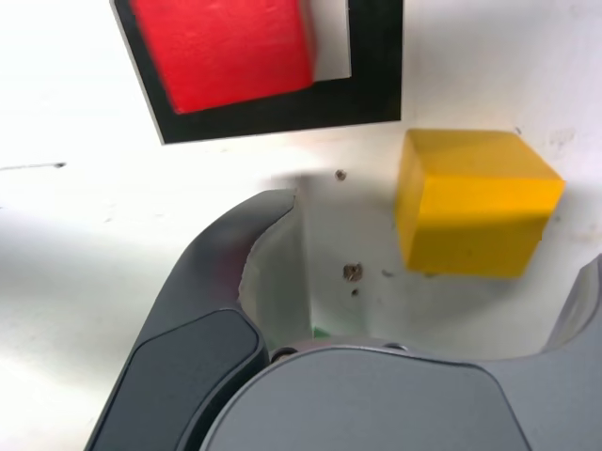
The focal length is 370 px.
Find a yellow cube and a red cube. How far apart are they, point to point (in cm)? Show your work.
Yellow cube: pixel (480, 196), depth ≈ 10.9 cm
Red cube: pixel (220, 52), depth ≈ 9.3 cm
Offset in the image plane ≈ 8.2 cm
Depth offset = 10.9 - 9.3 = 1.6 cm
Total distance = √(offset in the image plane² + depth offset²) = √(8.2² + 1.6²) = 8.4 cm
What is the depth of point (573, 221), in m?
0.16
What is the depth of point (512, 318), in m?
0.20
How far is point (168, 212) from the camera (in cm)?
17.5
